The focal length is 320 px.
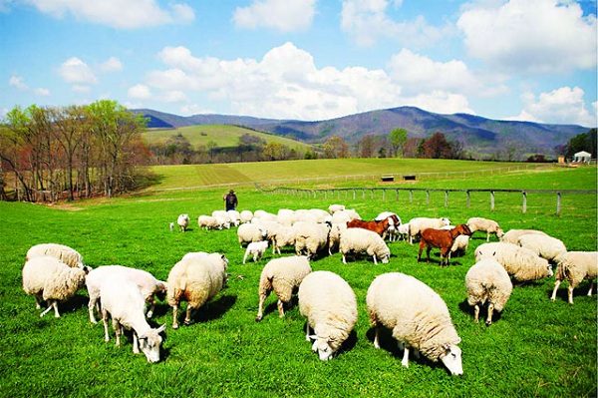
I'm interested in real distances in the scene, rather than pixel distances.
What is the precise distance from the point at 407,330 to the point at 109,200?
55761 mm

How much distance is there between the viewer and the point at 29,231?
20.4 metres

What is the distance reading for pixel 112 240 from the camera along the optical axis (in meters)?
17.2

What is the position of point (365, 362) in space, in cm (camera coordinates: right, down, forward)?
(121, 299, 577)

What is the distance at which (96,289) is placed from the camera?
7.53m

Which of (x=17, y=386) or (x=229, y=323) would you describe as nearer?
(x=17, y=386)

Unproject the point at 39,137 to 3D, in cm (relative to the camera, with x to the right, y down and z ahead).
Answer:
(-4049, -964, 4928)

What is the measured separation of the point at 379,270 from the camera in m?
10.6

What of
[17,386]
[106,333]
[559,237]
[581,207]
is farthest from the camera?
[581,207]

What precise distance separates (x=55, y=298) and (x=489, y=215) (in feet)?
69.5

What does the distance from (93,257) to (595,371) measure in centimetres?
1538

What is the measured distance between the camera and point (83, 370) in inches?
219

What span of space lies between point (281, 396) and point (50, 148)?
62.3 meters

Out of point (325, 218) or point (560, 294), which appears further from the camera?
point (325, 218)

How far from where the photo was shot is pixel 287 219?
17766 mm

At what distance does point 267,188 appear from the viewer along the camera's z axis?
5900 centimetres

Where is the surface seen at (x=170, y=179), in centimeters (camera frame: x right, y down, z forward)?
(-3040, -473, 7500)

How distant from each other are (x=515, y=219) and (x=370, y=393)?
1707 centimetres

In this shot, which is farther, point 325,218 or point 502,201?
point 502,201

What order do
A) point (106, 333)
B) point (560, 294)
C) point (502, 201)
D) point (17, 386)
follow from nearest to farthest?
point (17, 386)
point (106, 333)
point (560, 294)
point (502, 201)

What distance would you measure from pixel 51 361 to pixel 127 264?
20.8ft

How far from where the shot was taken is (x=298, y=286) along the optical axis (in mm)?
8141

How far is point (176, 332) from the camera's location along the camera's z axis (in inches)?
271
